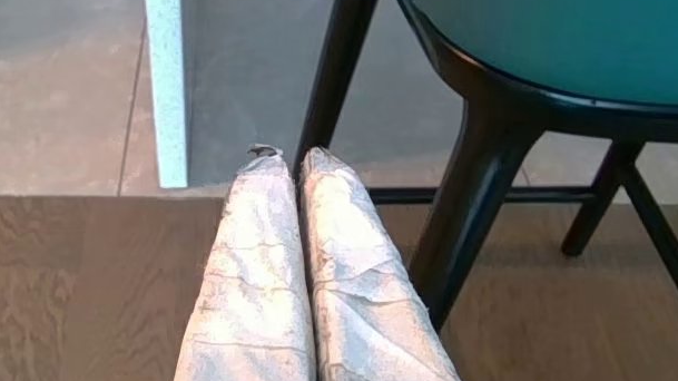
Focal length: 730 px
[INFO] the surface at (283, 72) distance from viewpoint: 50.2 inches
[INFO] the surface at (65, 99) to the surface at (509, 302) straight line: 29.9 inches
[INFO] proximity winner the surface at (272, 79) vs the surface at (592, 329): the surface at (592, 329)
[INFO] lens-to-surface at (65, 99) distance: 45.4 inches
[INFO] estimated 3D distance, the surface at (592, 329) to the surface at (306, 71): 24.6 inches
